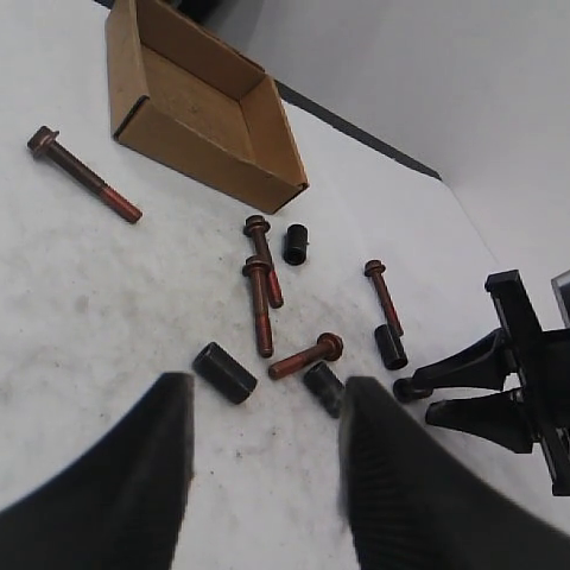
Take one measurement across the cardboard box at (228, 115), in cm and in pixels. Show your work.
Real size ≈ 16.5 cm
Opposite edges: (107, 55), (298, 150)
Size in the image = √((298 − 107)² + (150 − 55)²) = 213 px
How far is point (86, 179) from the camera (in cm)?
33.9
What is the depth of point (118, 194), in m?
0.348
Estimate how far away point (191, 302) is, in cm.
34.9
